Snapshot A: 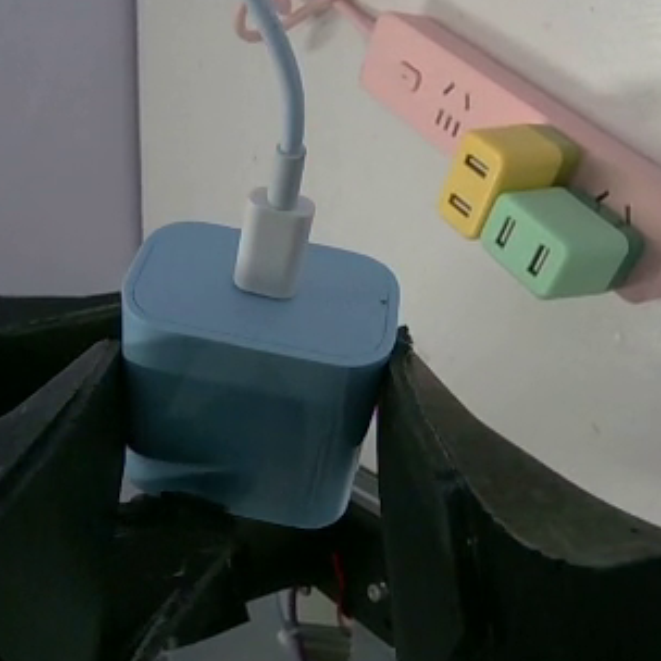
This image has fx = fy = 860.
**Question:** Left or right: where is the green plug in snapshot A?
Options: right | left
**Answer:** right

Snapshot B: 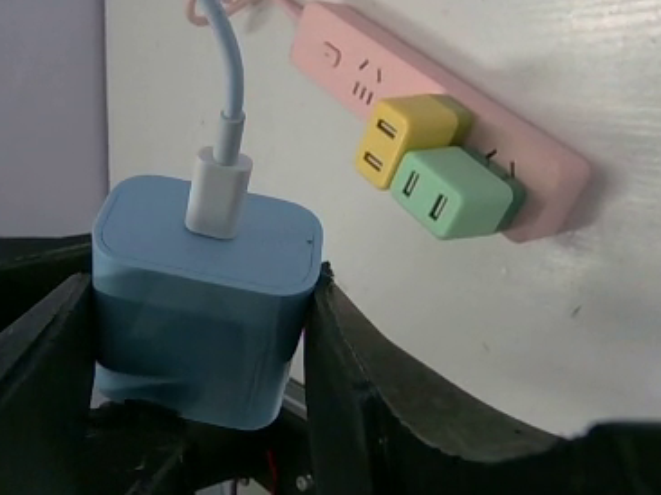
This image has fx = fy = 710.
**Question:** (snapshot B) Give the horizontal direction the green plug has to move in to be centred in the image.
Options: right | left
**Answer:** left

